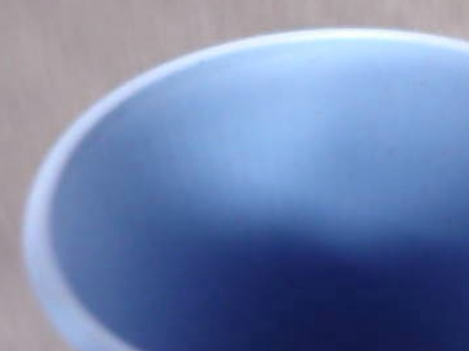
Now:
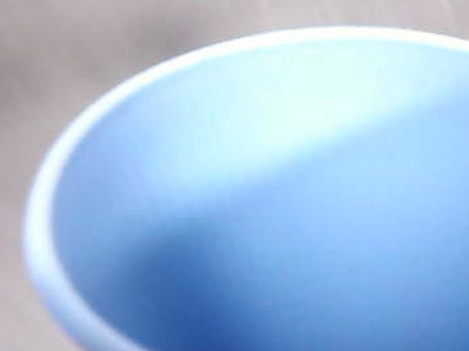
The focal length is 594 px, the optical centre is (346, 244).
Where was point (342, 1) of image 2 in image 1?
out of view
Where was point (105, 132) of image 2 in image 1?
moved
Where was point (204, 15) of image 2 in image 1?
out of view
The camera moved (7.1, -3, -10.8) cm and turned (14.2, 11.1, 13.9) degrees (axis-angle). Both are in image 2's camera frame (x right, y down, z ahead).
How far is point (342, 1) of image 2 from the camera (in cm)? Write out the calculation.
Match in image 1: out of view, so can't triangulate
Estimated depth ≈ 52.4 cm
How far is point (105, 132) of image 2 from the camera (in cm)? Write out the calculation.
Match in image 1: it moved, so can't triangulate
Estimated depth ≈ 8.7 cm
